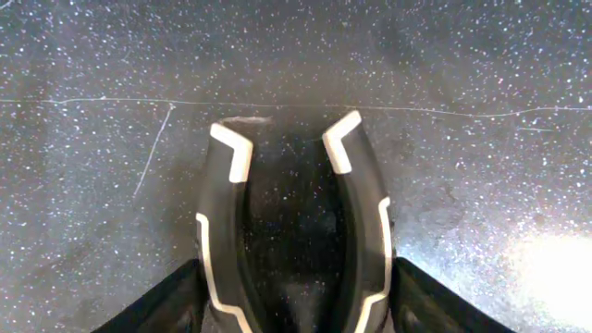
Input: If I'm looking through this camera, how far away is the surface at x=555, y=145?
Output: 9.9 cm
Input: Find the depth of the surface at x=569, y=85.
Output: 9.8 cm
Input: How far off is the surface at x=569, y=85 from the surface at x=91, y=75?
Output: 15.5 cm
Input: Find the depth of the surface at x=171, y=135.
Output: 9.6 cm
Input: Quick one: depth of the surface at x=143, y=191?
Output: 9.6 cm
